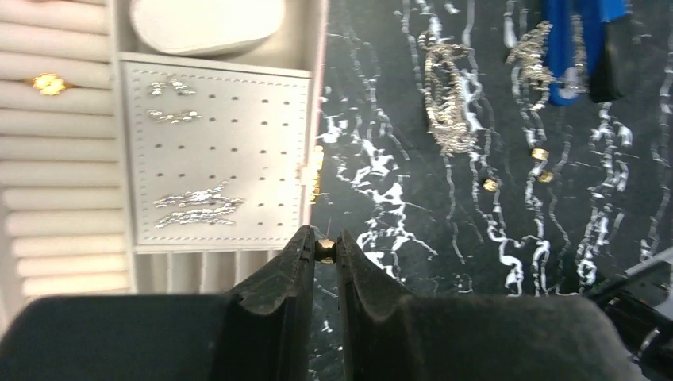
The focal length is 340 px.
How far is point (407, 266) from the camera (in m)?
0.35
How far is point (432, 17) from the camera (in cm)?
27.8
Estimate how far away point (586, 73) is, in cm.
29.2
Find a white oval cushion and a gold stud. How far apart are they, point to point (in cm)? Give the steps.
White oval cushion: at (194, 27), depth ≈ 16.4 cm
Gold stud: at (489, 184), depth ≈ 34.3 cm
Difference across the image ≈ 23.6 cm
Depth difference = 34.3 − 16.4 = 17.9 cm
Distance = √(difference across the image² + depth difference²) = √(23.6² + 17.9²) = 29.6 cm
